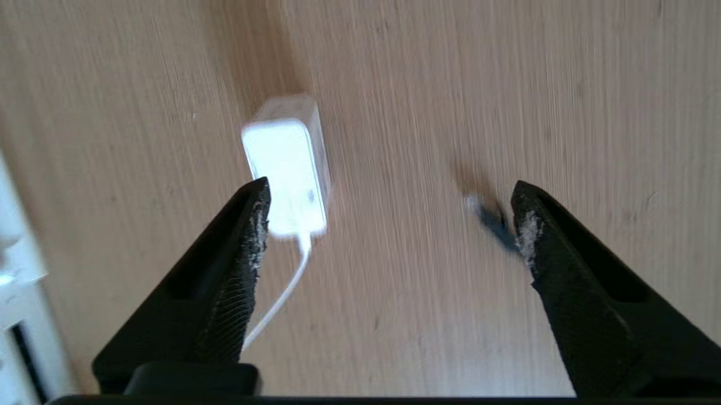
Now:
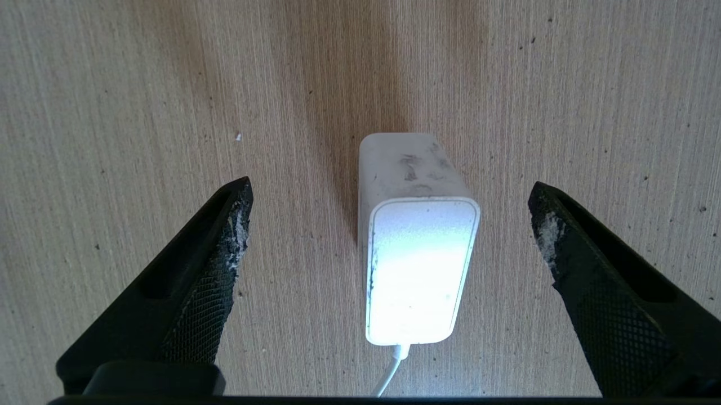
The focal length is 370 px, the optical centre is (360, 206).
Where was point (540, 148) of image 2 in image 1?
[407, 98]
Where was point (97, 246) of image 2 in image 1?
[112, 198]
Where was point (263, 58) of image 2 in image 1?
[203, 58]
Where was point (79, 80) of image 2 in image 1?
[92, 88]
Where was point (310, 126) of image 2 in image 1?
[240, 102]
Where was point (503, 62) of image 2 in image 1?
[366, 39]
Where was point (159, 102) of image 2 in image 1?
[142, 96]
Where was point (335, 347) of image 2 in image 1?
[282, 264]
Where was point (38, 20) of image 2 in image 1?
[65, 53]
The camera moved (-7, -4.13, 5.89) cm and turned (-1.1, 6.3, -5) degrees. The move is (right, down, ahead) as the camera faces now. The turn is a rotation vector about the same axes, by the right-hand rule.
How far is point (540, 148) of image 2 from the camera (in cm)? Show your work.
Match in image 1: (407, 98)
Lens distortion: small
Without the rotation = (407, 98) rotated by (1.1, -6.3, 5) degrees = (376, 94)
Disparity in x = 376 - 540 = -164 px
Pixels from centre = 376 - 360 = 16 px
Depth = (focal length × move right - pixels from centre × move ahead) / disparity = (370 × (-7) - 16 × 5.89) / (-164) = (-2590 - 94.24) / (-164) = -2684.24 / (-164) = 16.4 cm
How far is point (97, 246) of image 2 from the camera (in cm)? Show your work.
Match in image 1: (112, 198)
Lens distortion: small
Without the rotation = (112, 198) rotated by (1.1, -6.3, 5) degrees = (50, 165)
Disparity in y = 165 - 246 = -81 px
Pixels from centre = 165 - 206 = -41 px
Depth = (focal length × move down - pixels from centre × move ahead) / disparity = (370 × (-4.13) - (-41) × 5.89) / (-81) = (-1528.1 - (-241.49)) / (-81) = -1286.61 / (-81) = 15.9 cm
